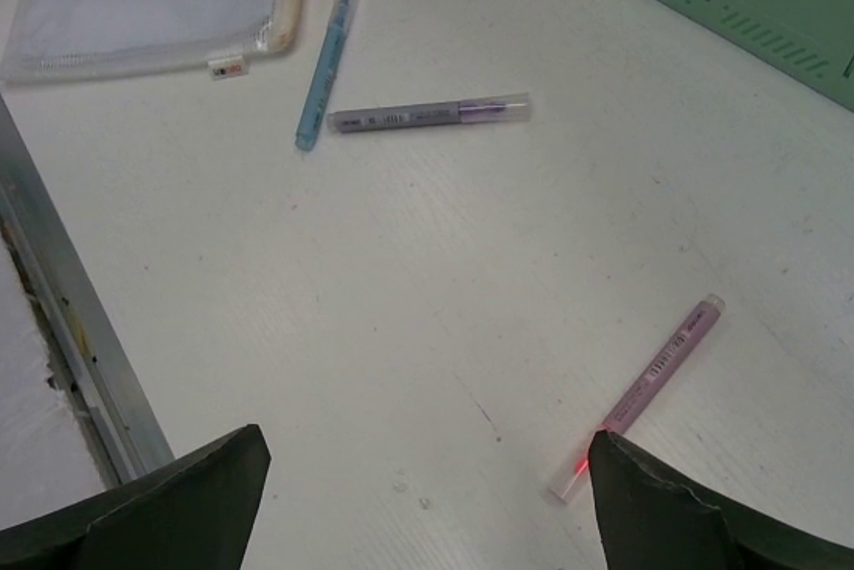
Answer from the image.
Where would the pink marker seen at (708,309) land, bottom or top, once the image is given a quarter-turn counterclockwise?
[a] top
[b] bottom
a
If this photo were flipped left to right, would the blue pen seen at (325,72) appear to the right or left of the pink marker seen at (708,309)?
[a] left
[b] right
b
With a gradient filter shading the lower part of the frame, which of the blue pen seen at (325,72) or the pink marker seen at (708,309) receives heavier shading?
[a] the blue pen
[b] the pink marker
b
